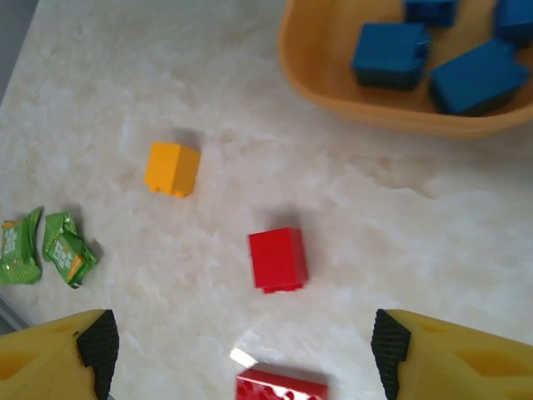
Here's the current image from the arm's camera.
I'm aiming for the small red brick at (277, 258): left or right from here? Right, judging by the image.
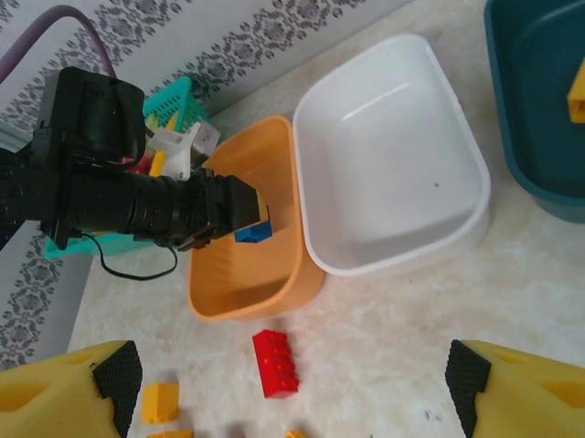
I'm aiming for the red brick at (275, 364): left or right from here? Left, judging by the image.
